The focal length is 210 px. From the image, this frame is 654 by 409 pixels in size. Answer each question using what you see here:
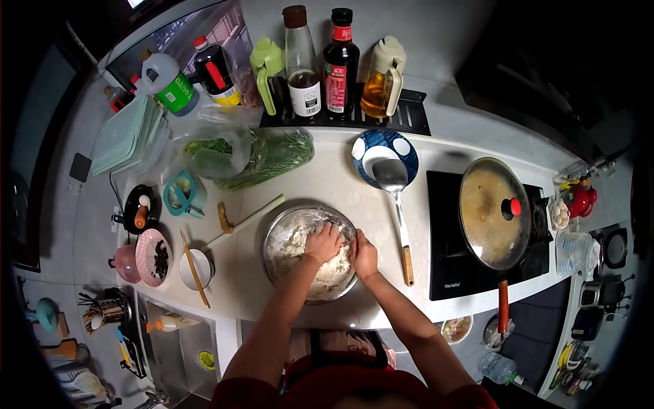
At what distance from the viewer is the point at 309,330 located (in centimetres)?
56.3

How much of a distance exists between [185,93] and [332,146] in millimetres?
533

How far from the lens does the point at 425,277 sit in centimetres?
57.6

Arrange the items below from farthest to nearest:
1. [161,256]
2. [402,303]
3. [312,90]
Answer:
[161,256] → [402,303] → [312,90]

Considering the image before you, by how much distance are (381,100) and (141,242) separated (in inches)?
35.36

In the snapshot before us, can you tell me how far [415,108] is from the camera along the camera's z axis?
458 millimetres

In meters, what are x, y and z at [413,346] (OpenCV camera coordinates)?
(0.176, 0.284, 0.328)

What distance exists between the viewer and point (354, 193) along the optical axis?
64.8cm

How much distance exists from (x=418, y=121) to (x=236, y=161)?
44.7cm

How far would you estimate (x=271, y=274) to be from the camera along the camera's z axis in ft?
1.73

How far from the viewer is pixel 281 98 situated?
0.41 meters

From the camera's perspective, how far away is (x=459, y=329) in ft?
3.42

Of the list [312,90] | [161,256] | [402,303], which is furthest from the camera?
[161,256]

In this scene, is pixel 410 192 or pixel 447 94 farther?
pixel 410 192

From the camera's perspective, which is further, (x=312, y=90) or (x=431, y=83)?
(x=431, y=83)

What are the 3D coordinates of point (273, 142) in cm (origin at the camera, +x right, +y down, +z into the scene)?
(-16.4, -19.5, 60.5)

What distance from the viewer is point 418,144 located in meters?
0.66

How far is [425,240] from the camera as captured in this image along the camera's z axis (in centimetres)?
60.5

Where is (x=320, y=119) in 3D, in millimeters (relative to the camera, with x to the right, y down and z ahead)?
(-16, -202, 460)

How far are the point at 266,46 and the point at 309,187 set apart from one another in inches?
16.95

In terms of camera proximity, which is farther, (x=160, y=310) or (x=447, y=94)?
(x=160, y=310)

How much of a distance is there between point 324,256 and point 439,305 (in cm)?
41.6

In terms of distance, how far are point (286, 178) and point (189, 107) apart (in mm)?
445
